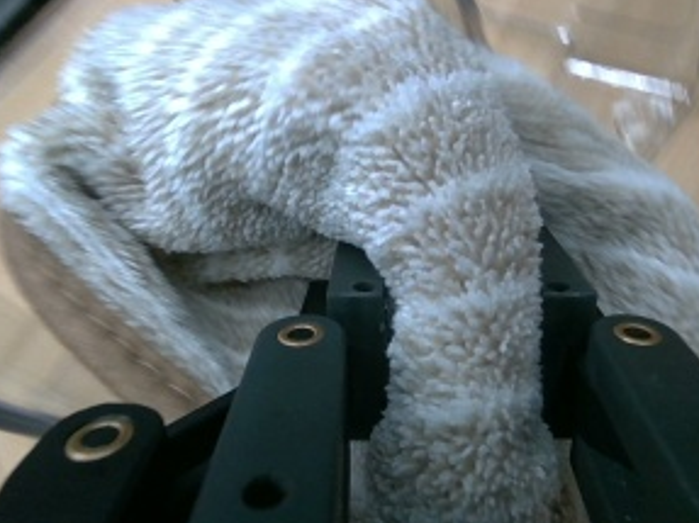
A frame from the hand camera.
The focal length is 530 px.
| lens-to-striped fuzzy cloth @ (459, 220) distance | 7.7 centimetres |
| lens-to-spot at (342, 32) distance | 9.0 centimetres |
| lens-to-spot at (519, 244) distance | 7.7 centimetres |
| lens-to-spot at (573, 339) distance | 7.7 centimetres |
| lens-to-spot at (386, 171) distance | 8.2 centimetres |
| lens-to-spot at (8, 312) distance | 26.9 centimetres |
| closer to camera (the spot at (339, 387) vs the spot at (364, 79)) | the spot at (339, 387) |
